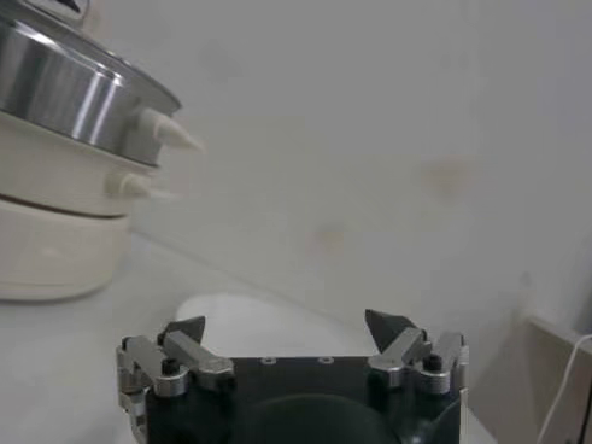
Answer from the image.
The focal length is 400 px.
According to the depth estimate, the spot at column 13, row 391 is 23 cm from the camera.
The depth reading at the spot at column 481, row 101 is 73 cm.
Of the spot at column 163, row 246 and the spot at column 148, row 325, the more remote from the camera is the spot at column 163, row 246.
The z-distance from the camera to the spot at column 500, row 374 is 76 cm.
